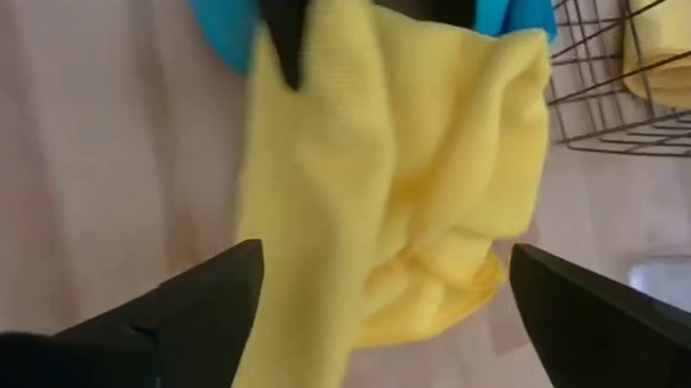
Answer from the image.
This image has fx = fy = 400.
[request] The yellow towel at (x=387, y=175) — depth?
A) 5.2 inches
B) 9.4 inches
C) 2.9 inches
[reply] A)
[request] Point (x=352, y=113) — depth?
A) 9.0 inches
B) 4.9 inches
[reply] B)
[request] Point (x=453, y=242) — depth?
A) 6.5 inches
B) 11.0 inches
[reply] A)
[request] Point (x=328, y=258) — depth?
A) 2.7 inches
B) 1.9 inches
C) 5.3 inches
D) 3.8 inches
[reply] C)
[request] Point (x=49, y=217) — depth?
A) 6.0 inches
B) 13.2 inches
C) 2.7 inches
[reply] A)
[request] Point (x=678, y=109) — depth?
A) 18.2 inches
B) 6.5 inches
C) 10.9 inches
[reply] C)
